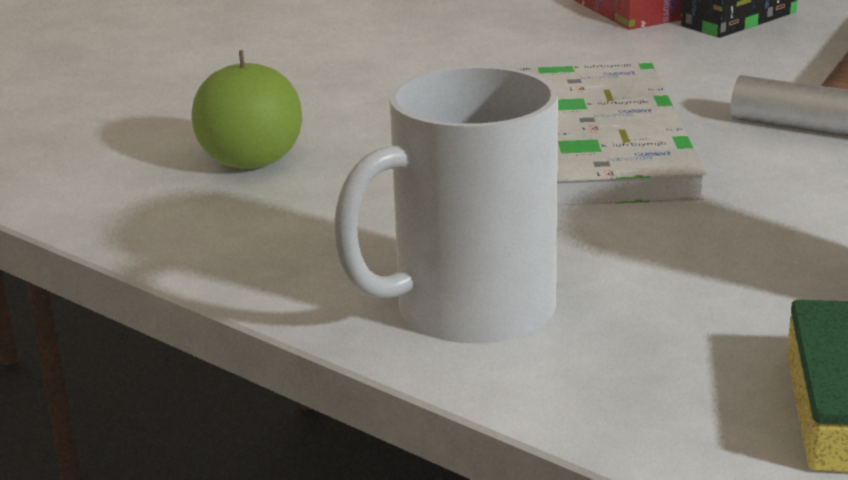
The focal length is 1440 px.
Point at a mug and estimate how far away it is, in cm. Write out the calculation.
Pixel: (465, 204)
Edges: (444, 339), (447, 68)
Apparent size = √((447 - 444)² + (339 - 68)²) = 271 px
Physical size ≈ 12.5 cm
Depth = focal length × physical size / apparent size = 1440 × 12.5 / 271 = 66.4 cm
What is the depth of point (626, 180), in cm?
77.4
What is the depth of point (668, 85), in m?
0.935
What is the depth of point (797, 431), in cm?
58.1
